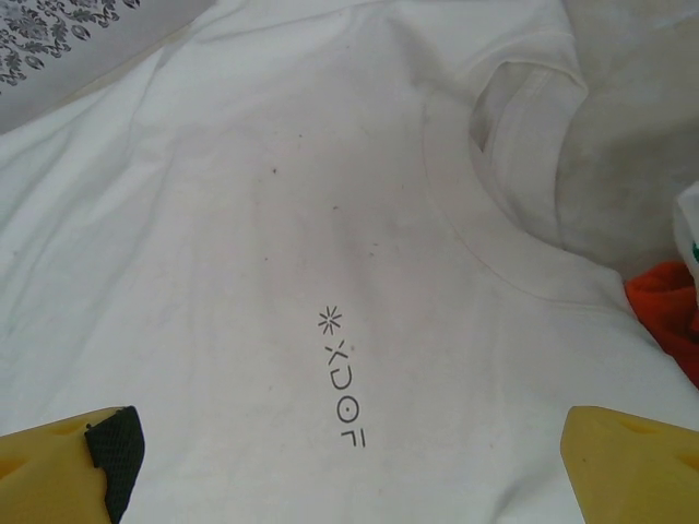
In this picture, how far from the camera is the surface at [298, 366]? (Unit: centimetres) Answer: 24.9 centimetres
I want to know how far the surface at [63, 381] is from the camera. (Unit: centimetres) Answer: 31.6 centimetres
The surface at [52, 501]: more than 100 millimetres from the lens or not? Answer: No
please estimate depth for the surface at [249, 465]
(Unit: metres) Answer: 0.241 metres
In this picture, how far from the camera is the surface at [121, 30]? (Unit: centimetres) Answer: 39.4 centimetres
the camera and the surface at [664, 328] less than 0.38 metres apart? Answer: Yes
